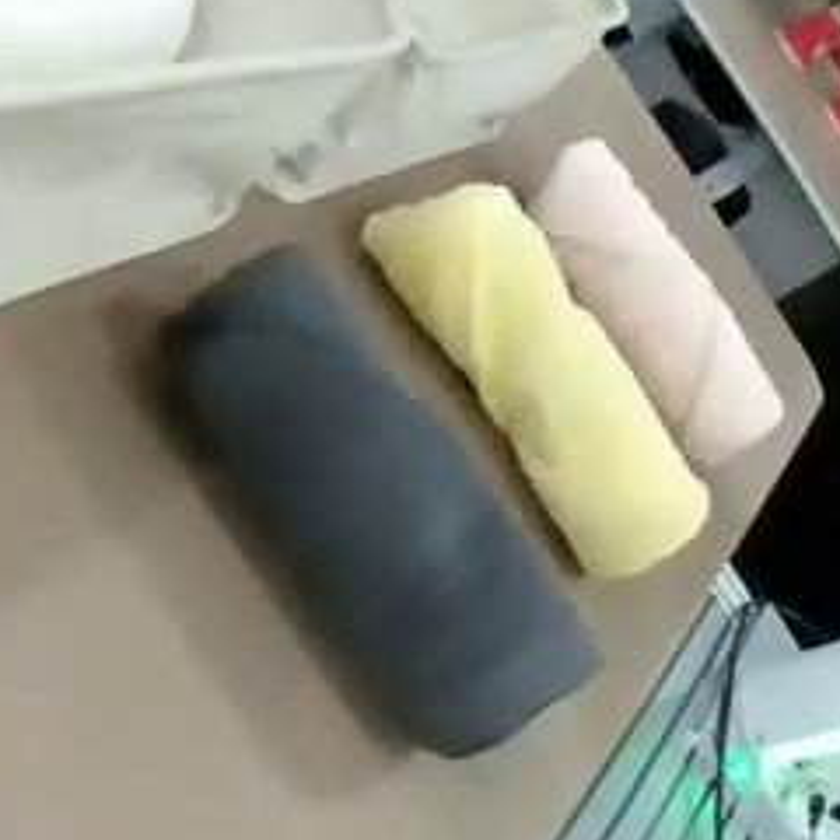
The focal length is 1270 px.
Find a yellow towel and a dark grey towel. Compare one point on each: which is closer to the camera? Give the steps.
Yellow towel: pixel (467, 260), depth: about 61.2 cm
Dark grey towel: pixel (421, 582), depth: about 47.3 cm
Depths: 47.3 < 61.2
Answer: dark grey towel
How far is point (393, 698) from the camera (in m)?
0.492
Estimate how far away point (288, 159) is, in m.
0.611
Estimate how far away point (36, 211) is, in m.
0.424
